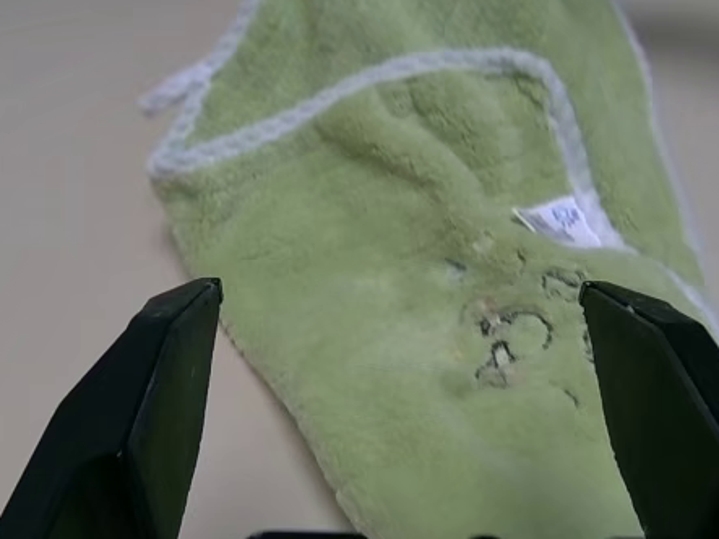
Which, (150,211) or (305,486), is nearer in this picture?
(305,486)

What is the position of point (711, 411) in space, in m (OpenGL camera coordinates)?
(0.043, -0.017, -0.080)

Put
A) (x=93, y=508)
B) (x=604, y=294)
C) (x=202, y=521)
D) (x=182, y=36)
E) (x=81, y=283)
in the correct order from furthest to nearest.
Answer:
(x=182, y=36), (x=81, y=283), (x=202, y=521), (x=604, y=294), (x=93, y=508)

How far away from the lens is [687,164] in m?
0.33

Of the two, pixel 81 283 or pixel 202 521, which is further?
pixel 81 283

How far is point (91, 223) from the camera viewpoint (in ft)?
1.09

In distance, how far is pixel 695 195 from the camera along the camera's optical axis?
0.31 meters

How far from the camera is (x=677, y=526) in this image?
0.282 ft

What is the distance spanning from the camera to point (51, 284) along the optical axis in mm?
301

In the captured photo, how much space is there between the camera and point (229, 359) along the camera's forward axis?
24.8cm

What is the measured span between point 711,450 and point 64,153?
0.40m

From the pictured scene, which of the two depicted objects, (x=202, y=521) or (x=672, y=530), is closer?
(x=672, y=530)

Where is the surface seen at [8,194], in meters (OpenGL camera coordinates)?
(-0.203, 0.043, -0.361)

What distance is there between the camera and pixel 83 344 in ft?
0.89

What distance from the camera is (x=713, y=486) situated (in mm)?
78

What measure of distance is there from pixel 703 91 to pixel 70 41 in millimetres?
476

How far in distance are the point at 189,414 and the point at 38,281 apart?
240 millimetres

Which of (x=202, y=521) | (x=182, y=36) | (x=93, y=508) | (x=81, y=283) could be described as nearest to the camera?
(x=93, y=508)

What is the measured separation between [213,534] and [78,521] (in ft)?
0.48

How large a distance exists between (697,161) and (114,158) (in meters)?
0.33

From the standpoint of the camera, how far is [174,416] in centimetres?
9.3

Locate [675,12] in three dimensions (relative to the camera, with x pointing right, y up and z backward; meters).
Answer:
(0.229, 0.186, -0.461)

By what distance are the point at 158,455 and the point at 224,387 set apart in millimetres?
161
